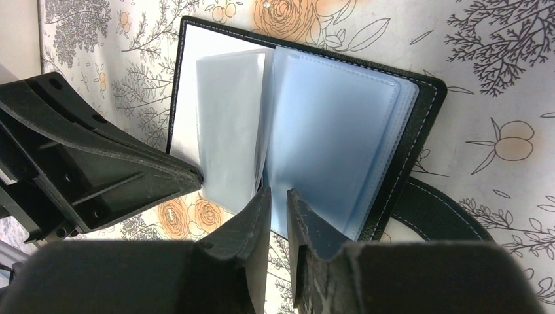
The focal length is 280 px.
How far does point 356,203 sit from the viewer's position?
136 mm

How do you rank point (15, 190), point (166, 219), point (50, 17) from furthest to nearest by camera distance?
point (50, 17), point (166, 219), point (15, 190)

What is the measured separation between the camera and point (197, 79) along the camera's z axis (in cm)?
17.9

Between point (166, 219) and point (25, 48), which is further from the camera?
point (25, 48)

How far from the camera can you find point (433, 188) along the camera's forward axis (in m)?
0.121

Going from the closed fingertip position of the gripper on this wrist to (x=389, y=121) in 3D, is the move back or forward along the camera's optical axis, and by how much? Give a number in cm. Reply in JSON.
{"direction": "back", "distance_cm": 2.7}

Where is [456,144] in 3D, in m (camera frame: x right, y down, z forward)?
(0.072, -0.006, 0.115)

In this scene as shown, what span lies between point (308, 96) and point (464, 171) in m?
0.075

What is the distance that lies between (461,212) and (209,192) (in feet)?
0.486

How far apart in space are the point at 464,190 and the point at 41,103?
229mm

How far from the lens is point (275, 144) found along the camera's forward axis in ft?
0.512

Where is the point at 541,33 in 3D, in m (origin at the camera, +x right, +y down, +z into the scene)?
(0.090, -0.044, 0.097)

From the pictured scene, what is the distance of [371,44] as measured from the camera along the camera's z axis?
12.7 cm

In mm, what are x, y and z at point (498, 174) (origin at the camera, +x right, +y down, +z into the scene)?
(84, 5, 108)

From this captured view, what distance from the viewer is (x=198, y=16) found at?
0.596 feet

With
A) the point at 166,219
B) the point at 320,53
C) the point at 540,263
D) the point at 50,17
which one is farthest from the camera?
the point at 50,17

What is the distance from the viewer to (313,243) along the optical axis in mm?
77

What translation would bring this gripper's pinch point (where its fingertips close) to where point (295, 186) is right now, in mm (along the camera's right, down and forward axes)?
(9, -4, 3)

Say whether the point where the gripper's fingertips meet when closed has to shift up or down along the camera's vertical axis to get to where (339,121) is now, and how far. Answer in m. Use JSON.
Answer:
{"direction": "up", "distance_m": 0.037}

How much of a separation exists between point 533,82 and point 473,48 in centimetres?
2.3

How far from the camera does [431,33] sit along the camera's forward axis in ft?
0.373

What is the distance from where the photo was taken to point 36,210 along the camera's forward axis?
171mm

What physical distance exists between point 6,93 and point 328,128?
0.580ft

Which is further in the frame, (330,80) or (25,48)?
(25,48)

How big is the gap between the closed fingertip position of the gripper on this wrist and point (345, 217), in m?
0.036

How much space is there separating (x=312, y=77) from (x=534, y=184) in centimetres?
9.9
